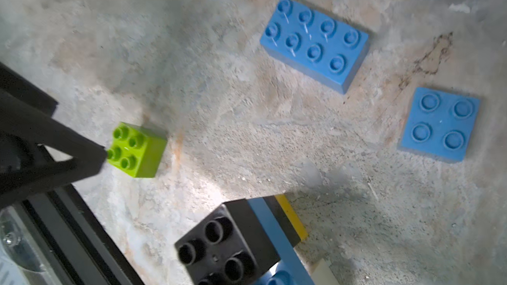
How big is the long blue brick seen at (316, 43) along its longest side? Reply in plain English. Answer: Taking its longest dimension, the long blue brick seen at (316, 43) measures about 6.2 cm.
From this vantage point, how far off is the long blue brick seen at (316, 43)? Reply in plain English. Answer: The long blue brick seen at (316, 43) appears at a camera distance of 15.5 cm.
Do you think the part-built giraffe or the square blue brick seen at (439, 123) is closer to the camera? Reply in plain English. Answer: Of the part-built giraffe and the square blue brick seen at (439, 123), nearest the camera position is the part-built giraffe.
